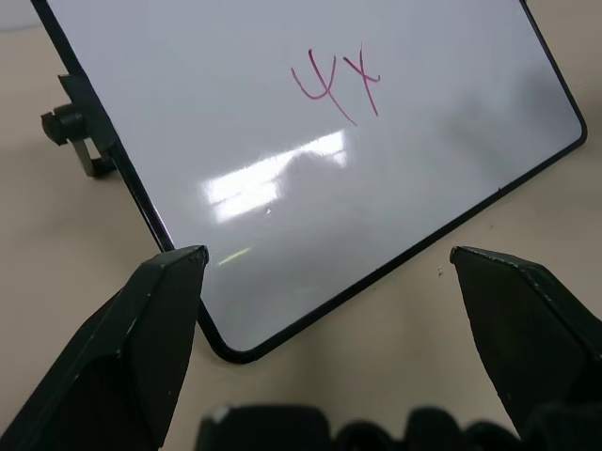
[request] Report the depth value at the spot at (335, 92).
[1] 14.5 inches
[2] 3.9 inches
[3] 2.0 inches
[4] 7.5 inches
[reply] 4
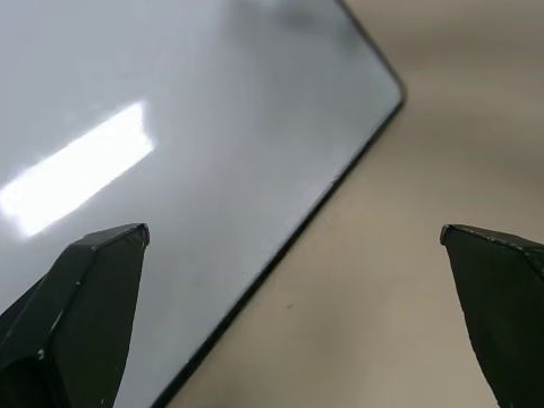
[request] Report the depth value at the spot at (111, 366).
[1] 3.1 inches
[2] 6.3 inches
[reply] 1
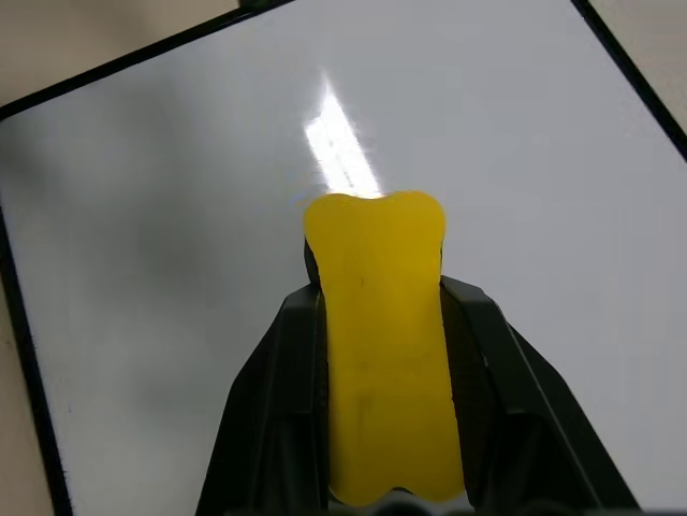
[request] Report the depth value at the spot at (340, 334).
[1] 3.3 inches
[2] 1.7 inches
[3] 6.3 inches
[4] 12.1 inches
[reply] 1
